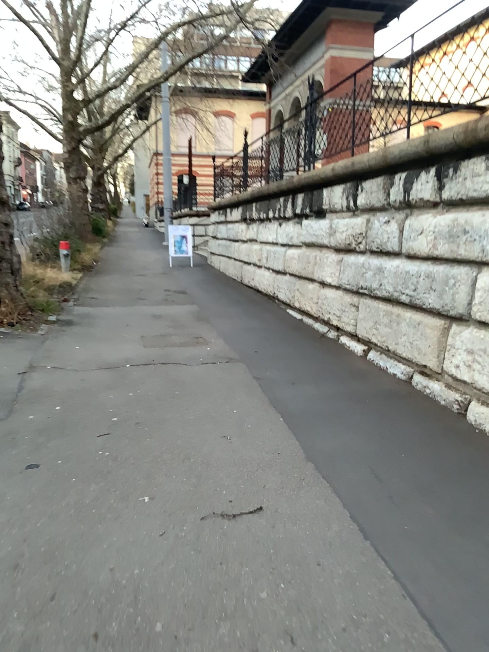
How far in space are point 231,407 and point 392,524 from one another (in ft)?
5.90

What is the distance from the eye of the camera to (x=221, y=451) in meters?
3.44

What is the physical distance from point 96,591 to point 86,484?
909 millimetres

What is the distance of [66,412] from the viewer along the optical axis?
402 cm

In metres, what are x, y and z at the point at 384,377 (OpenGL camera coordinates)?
(1.30, -0.53, -4.98)

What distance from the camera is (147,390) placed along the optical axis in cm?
454

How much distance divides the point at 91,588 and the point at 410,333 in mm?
3502

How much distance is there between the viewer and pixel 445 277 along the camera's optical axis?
4363 millimetres

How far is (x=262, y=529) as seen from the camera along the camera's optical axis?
259 cm

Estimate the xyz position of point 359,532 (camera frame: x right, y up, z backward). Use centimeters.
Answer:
(54, -101, -256)

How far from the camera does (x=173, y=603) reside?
2.10 meters

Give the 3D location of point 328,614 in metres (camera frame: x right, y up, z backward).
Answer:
(0.32, -1.11, -2.05)

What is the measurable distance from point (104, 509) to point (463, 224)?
10.8 ft

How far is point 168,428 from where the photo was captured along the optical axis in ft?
12.4

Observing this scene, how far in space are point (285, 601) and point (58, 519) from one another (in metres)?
1.22

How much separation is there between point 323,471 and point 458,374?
1.65 metres

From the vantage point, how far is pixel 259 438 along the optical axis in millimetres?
3633

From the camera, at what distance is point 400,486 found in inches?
117

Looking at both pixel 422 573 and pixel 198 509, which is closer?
pixel 422 573
